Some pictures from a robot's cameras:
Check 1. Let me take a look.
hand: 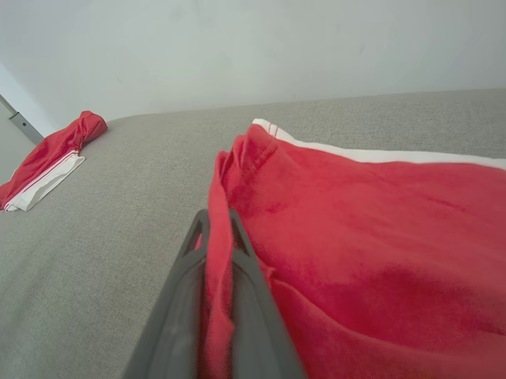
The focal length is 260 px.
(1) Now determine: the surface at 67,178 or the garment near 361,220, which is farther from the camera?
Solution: surface at 67,178
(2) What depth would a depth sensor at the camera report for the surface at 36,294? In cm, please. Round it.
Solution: 24
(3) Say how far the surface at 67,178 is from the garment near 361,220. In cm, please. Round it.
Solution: 45
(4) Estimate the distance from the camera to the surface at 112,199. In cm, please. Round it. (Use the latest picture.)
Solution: 31
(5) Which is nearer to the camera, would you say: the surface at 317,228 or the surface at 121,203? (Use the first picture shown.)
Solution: surface at 317,228
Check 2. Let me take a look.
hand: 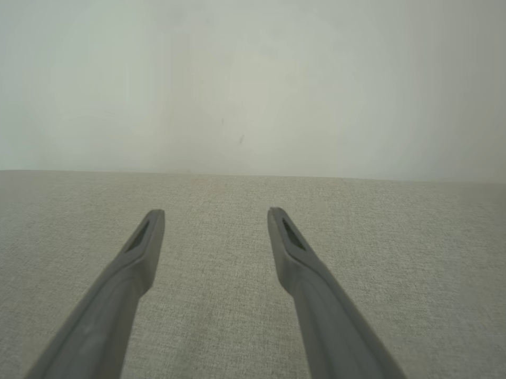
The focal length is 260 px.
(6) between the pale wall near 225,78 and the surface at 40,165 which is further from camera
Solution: surface at 40,165
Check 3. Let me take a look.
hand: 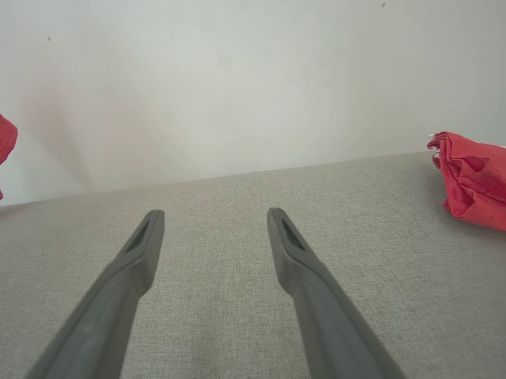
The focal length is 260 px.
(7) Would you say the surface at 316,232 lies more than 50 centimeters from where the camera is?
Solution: No.
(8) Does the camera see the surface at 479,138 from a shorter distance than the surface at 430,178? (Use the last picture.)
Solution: No.
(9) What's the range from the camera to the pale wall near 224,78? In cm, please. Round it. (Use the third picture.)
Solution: 48
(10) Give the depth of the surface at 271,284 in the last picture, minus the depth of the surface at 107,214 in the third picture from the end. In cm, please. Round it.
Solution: -9
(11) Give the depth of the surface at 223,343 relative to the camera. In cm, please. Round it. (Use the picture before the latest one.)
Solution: 14
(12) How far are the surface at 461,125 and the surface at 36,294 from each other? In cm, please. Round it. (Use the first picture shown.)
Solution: 45
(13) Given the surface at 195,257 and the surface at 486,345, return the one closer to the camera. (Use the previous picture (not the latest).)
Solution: surface at 486,345
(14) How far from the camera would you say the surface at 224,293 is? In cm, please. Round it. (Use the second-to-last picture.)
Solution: 17
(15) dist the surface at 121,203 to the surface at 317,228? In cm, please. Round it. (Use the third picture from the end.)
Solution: 24
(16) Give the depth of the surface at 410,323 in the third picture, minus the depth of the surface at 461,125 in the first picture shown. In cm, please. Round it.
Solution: -8
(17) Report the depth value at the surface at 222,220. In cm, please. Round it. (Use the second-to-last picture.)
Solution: 25
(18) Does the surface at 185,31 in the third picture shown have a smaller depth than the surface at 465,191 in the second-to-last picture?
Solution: No.
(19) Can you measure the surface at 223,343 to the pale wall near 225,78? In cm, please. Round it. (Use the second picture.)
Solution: 42
